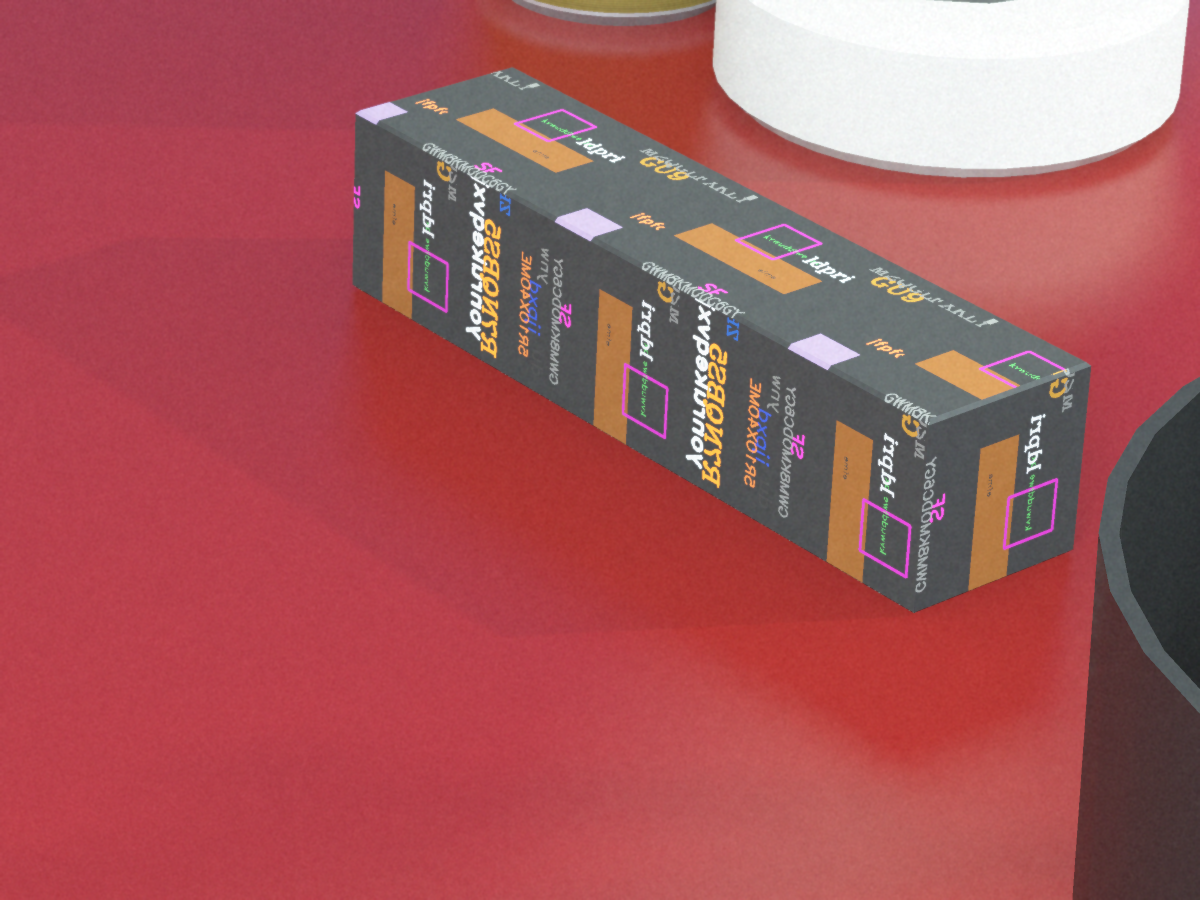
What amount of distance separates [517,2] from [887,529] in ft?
0.989

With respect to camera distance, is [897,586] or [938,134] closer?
[897,586]

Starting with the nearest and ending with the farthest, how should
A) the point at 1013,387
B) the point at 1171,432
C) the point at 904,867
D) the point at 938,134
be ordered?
the point at 1171,432, the point at 904,867, the point at 1013,387, the point at 938,134

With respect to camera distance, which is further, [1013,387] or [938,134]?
[938,134]

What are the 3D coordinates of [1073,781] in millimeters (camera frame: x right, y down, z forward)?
(85, 59, 844)

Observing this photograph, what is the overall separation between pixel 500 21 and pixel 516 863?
38.0 cm

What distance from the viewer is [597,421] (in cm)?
95.7

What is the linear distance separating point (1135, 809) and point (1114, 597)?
0.030 meters

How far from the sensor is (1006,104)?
3.496 feet

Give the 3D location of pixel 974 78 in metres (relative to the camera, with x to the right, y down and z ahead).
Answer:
(0.084, -0.084, 1.062)

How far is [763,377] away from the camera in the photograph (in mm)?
911

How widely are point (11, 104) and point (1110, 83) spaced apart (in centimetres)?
25.4

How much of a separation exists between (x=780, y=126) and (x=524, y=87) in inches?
3.86

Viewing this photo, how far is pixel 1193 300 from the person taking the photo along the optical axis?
102.4 centimetres

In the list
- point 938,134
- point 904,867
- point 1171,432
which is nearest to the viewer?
point 1171,432

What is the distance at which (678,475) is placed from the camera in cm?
94.1

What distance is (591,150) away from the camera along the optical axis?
3.214 feet

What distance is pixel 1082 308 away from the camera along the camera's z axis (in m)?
1.018

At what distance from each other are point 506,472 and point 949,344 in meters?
0.096

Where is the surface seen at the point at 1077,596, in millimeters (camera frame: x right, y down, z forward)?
(92, 28, 904)

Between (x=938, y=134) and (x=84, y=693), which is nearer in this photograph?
(x=84, y=693)

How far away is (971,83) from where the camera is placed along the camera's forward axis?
106.2 centimetres

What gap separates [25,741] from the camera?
0.841 metres
